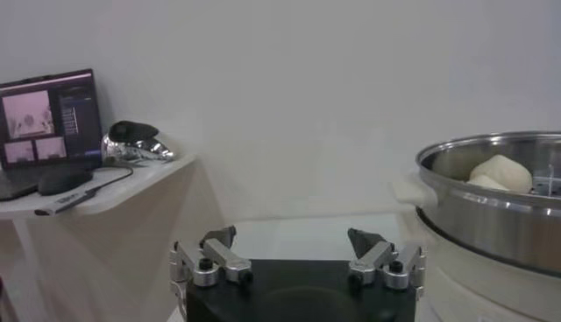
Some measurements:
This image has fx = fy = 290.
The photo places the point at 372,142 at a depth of 698 millimeters.
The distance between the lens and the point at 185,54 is 725 millimeters.
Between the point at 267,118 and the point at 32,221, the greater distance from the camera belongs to the point at 32,221.
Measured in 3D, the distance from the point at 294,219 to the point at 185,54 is 505 millimeters.
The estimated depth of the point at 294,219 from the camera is 761 millimeters.
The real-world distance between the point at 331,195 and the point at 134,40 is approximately 648 millimeters.
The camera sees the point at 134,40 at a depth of 739 millimeters.
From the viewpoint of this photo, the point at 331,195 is 743 millimeters away.
